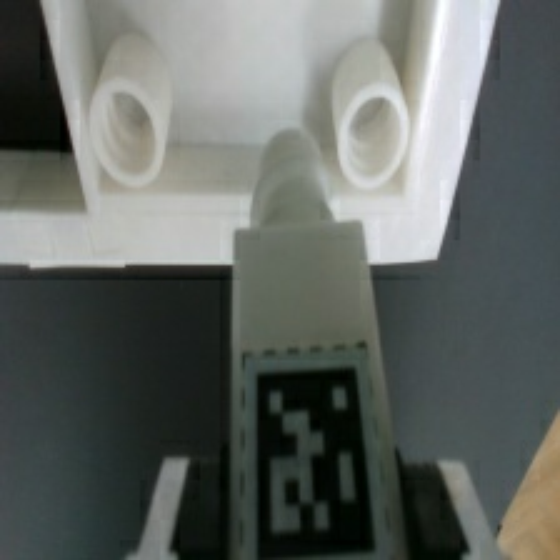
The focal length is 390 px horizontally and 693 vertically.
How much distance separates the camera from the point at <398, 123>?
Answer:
The point at <398, 123> sits about 187 mm away.
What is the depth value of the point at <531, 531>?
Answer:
The camera is 1900 mm from the point at <531, 531>.
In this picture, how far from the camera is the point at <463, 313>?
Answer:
Maybe 283 mm.
